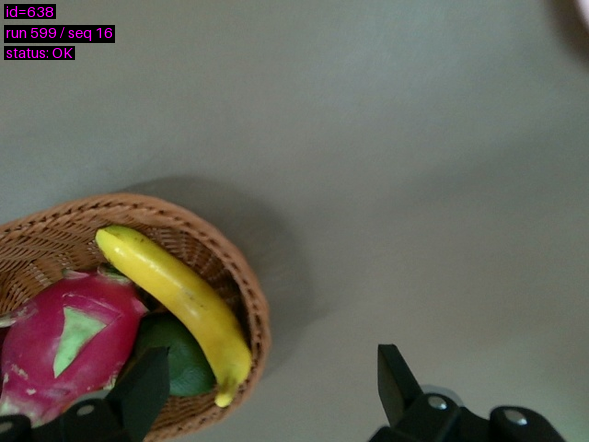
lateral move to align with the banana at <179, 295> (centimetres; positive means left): 9
